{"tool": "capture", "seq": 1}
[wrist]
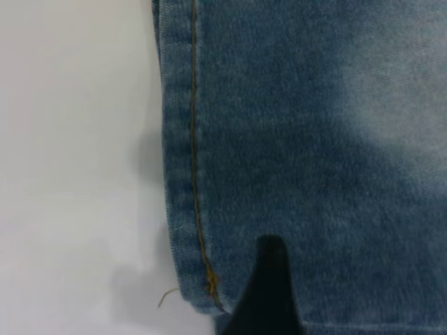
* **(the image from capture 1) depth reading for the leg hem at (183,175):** 8.1 inches
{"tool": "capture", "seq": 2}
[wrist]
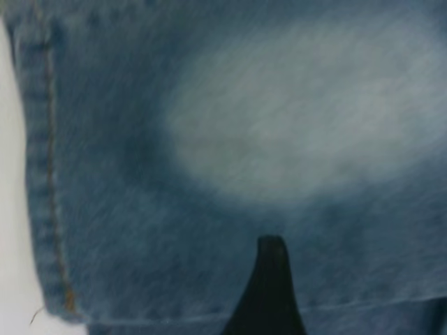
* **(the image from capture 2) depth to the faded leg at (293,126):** 10.0 inches
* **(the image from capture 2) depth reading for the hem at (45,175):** 9.8 inches
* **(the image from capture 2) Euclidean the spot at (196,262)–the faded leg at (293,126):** 3.9 inches
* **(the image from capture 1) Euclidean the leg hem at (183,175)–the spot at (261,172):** 1.5 inches
